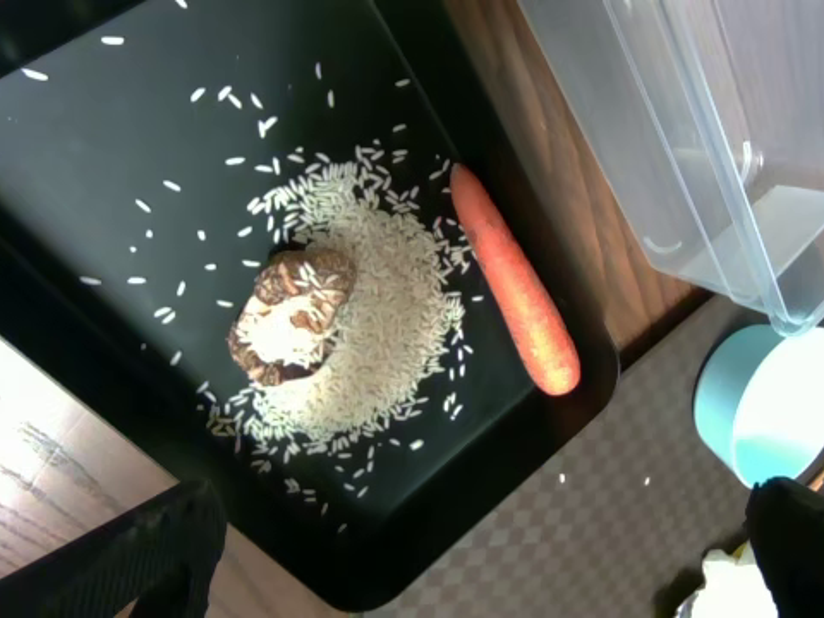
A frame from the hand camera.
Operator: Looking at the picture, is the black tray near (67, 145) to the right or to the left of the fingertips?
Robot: left
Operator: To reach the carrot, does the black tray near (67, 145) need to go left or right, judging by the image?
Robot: right
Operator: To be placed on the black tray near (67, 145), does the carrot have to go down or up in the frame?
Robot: up
